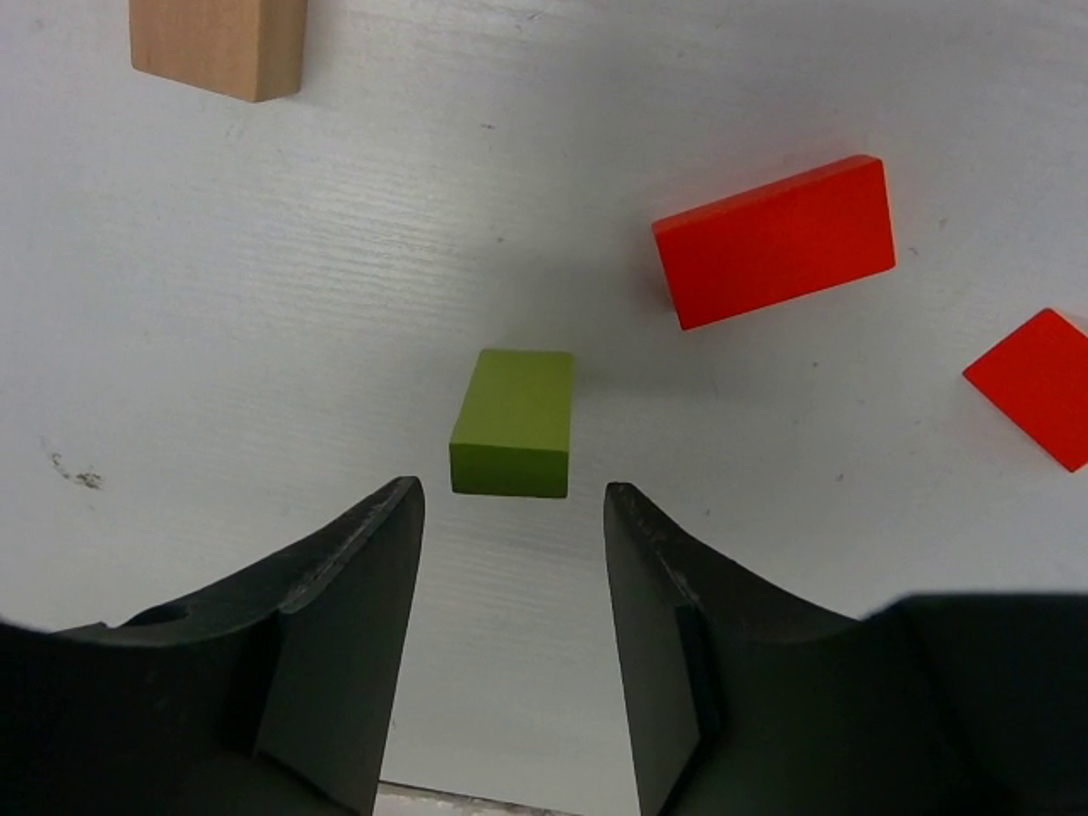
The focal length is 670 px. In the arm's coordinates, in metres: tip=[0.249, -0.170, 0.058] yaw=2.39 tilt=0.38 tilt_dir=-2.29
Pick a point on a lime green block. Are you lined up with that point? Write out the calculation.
Lime green block: pixel (512, 432)
Where the gripper would land: (512, 493)
Offset right in the image ≈ 0.000 m
Offset up in the image ≈ 0.016 m
Image right, in the arm's axes = (cos(yaw), sin(yaw)) = (cos(2.39), sin(2.39)) = (-0.731, 0.683)
Image up, in the arm's axes = (-sin(yaw), cos(yaw)) = (-0.683, -0.731)
Move = offset right × image right + offset up × image up = 0.000 × (-0.731, 0.683) + 0.016 × (-0.683, -0.731) = (-0.011, -0.012) m
New position = tip + move = (0.249, -0.170) + (-0.011, -0.012) = (0.238, -0.182) m
Distance to move = √((-0.011)² + (-0.012)²) = 0.016 m
Lined up (within 0.02 m)? 0.016 < 0.02, so yes
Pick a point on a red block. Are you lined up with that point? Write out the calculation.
Red block: pixel (806, 233)
Where the gripper would land: (512, 493)
Offset right in the image ≈ 0.065 m
Offset up in the image ≈ 0.052 m
Image right, in the arm's axes = (cos(yaw), sin(yaw)) = (cos(2.39), sin(2.39)) = (-0.731, 0.683)
Image up, in the arm's axes = (-sin(yaw), cos(yaw)) = (-0.683, -0.731)
Move = offset right × image right + offset up × image up = 0.065 × (-0.731, 0.683) + 0.052 × (-0.683, -0.731) = (-0.083, 0.006) m
New position = tip + move = (0.249, -0.170) + (-0.083, 0.006) = (0.166, -0.164) m
Distance to move = √((-0.083)² + 0.006²) = 0.083 m
Lined up (within 0.02 m)? 0.083 ≥ 0.02, so no
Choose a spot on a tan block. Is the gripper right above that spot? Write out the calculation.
Tan block: pixel (225, 46)
Where the gripper would land: (512, 493)
Offset right in the image ≈ -0.055 m
Offset up in the image ≈ 0.088 m
Image right, in the arm's axes = (cos(yaw), sin(yaw)) = (cos(2.39), sin(2.39)) = (-0.731, 0.683)
Image up, in the arm's axes = (-sin(yaw), cos(yaw)) = (-0.683, -0.731)
Move = offset right × image right + offset up × image up = -0.055 × (-0.731, 0.683) + 0.088 × (-0.683, -0.731) = (-0.020, -0.102) m
New position = tip + move = (0.249, -0.170) + (-0.020, -0.102) = (0.229, -0.272) m
Distance to move = √((-0.020)² + (-0.102)²) = 0.104 m
Lined up (within 0.02 m)? 0.104 ≥ 0.02, so no
